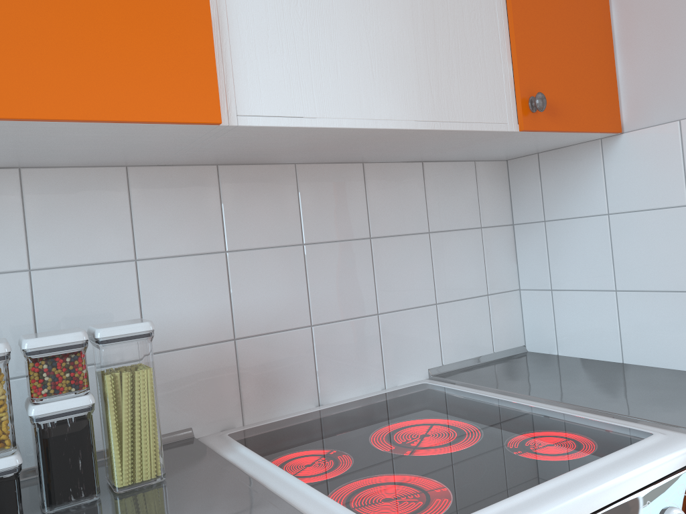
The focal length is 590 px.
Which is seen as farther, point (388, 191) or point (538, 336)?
point (538, 336)

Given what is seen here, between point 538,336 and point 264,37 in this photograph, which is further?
point 538,336

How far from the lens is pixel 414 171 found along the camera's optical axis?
60.0 inches

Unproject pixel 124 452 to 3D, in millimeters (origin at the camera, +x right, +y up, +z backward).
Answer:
(-315, -317, -930)

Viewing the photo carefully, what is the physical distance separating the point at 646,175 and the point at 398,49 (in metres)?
0.69

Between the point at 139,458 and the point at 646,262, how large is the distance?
1.16 metres

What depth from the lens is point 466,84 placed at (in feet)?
3.79

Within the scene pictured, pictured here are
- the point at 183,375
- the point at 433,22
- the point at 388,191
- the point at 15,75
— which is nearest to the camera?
the point at 15,75

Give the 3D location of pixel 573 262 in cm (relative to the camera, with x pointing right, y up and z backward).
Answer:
(64, -3, -154)

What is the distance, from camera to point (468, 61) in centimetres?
116

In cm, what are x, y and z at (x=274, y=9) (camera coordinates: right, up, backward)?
(-8, 38, -95)

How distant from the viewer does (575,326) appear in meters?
1.55

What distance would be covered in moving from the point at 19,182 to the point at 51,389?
40cm

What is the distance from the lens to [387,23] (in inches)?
41.8

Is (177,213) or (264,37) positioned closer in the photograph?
(264,37)

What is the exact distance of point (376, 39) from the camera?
3.44ft

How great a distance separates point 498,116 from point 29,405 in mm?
981

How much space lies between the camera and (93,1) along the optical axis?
79cm

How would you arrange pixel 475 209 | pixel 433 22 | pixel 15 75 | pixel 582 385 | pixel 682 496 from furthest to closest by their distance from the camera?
pixel 475 209
pixel 582 385
pixel 433 22
pixel 682 496
pixel 15 75

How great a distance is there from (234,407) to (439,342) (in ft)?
1.88

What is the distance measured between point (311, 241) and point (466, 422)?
0.52 metres

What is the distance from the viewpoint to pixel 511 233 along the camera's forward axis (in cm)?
169

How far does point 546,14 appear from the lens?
4.15ft
